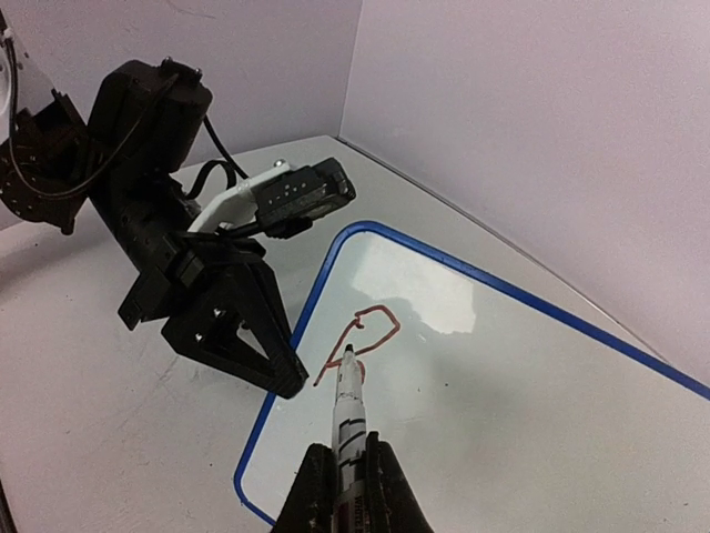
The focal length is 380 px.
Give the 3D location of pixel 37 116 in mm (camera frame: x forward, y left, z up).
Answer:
(185, 208, 101)

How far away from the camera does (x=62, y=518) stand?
193 mm

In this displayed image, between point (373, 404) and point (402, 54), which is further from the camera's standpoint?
point (402, 54)

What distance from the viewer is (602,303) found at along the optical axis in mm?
526

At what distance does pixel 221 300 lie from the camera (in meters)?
0.201

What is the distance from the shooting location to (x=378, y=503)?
65mm

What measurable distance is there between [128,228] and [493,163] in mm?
571

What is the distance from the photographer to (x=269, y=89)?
0.669 m

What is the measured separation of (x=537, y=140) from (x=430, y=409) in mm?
506

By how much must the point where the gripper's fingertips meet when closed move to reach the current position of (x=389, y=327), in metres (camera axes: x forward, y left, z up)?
(0.099, -0.020, 0.020)

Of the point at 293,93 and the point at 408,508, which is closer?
the point at 408,508

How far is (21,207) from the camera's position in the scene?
0.188 metres

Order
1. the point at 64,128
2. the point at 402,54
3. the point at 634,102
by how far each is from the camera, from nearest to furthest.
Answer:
the point at 64,128, the point at 634,102, the point at 402,54

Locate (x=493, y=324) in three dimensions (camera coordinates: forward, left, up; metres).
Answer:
(0.174, -0.070, -0.028)

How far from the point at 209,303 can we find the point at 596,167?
54.3 cm

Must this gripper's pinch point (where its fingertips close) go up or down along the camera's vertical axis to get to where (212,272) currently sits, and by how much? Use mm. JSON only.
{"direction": "up", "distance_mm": 48}

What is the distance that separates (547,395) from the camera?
0.536 feet

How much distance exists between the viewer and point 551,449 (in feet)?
0.528

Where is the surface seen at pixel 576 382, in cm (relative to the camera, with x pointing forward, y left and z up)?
(15.8, -11.2, -5.6)

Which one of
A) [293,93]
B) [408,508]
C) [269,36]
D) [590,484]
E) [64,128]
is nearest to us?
[408,508]

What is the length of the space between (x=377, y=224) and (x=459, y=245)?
391 mm

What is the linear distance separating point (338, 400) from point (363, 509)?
0.051 m

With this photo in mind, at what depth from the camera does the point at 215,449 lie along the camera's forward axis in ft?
0.900

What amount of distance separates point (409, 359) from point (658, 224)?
484 mm

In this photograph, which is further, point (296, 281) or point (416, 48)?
point (416, 48)

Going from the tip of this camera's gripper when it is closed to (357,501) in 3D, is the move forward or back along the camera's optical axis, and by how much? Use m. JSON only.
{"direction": "back", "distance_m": 0.028}

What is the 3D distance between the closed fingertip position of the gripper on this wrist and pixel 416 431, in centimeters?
10.5
